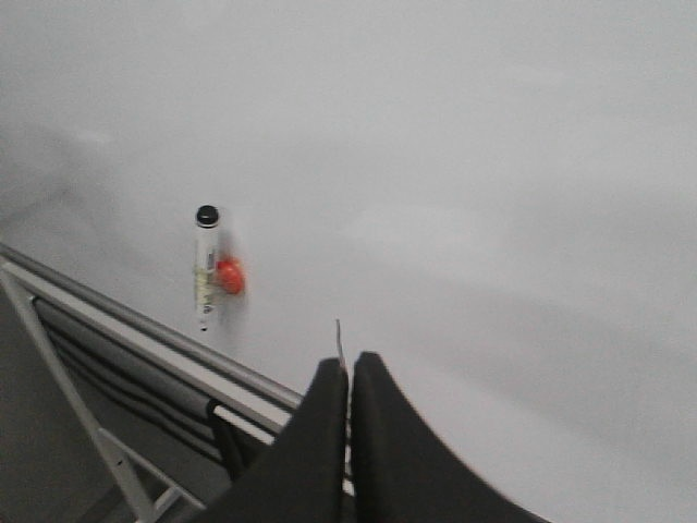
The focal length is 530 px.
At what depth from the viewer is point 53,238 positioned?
595 mm

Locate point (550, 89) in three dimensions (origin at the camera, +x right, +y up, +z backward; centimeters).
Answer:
(7.6, 6.1, -20.6)

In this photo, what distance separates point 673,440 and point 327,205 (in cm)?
21.0

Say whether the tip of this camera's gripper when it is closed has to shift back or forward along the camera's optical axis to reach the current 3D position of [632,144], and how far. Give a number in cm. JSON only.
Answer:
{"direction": "forward", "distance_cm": 8.2}

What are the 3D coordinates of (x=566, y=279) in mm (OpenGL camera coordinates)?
(97, -13, -243)

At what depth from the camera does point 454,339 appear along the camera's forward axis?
0.30 m

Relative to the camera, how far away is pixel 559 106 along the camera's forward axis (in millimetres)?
207

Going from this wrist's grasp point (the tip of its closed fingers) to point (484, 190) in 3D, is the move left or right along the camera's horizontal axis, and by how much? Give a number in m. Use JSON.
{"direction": "right", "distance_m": 0.059}

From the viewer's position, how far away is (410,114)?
0.801 ft

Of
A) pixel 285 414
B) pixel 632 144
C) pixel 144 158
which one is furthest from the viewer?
pixel 285 414

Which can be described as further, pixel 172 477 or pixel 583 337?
pixel 172 477

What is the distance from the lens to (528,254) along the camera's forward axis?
0.810 ft

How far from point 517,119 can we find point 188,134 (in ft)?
0.72

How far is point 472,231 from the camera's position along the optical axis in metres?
0.26

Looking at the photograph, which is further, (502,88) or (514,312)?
(514,312)

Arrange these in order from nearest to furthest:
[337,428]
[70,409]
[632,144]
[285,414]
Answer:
[337,428]
[632,144]
[285,414]
[70,409]

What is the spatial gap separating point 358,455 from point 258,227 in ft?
0.90

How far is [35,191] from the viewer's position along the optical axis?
0.56m

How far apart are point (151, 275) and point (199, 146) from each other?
0.632ft

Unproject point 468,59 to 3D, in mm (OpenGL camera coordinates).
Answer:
(47, 77, -218)

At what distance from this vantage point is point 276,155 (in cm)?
31.0

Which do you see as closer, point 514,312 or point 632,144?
point 632,144

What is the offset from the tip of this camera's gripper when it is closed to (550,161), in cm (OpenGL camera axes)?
(8.0, 6.8, -10.1)

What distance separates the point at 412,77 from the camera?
0.23m

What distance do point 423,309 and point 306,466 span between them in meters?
0.24

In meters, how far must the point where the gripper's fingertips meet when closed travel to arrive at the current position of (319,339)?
0.27

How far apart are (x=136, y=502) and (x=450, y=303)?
1.17 meters
